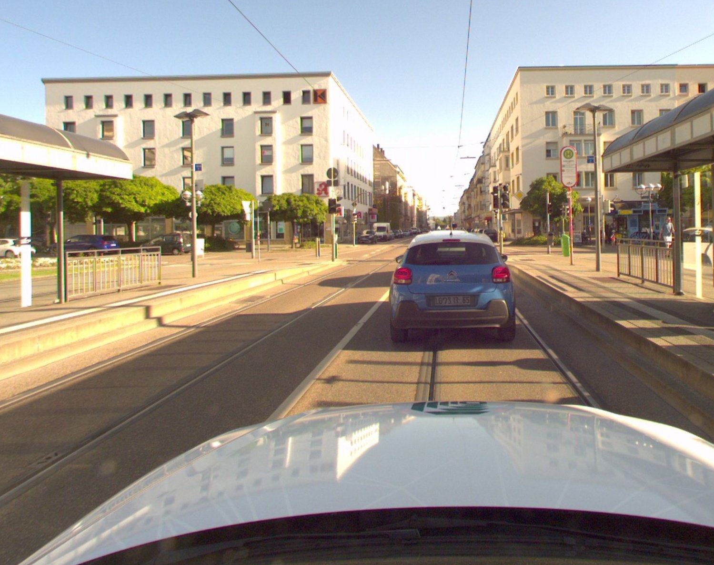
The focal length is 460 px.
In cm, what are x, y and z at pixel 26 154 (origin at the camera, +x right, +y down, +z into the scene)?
(-442, -178, 713)

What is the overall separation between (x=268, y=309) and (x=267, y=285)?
11.2 ft

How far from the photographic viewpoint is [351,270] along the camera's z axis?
59.8 feet

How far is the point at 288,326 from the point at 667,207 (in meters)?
36.6

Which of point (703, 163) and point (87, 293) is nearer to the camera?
point (703, 163)

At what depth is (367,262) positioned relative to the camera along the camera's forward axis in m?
21.8

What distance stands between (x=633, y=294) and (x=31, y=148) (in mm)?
9471

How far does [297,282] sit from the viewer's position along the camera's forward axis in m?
14.6

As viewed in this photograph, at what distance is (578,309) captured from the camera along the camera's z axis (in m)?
7.04

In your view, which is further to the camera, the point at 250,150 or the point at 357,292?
the point at 250,150

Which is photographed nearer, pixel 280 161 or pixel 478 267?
pixel 478 267

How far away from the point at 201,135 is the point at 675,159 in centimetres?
5060

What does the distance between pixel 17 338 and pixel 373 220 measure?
66.2 meters

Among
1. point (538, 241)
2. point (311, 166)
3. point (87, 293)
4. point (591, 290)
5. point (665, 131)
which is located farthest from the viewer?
point (311, 166)

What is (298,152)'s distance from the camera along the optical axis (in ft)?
161

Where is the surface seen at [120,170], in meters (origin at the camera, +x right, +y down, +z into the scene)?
(-4.05, -2.00, 8.91)

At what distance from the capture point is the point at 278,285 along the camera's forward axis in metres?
13.6

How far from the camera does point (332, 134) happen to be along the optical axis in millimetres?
49027

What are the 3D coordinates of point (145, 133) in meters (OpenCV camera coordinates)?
(-21.77, -15.70, 52.34)

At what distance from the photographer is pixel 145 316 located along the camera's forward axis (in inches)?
338

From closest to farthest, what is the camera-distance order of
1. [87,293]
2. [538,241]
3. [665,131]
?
[665,131], [87,293], [538,241]

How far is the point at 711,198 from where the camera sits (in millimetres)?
6003

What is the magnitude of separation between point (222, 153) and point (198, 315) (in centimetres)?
4525
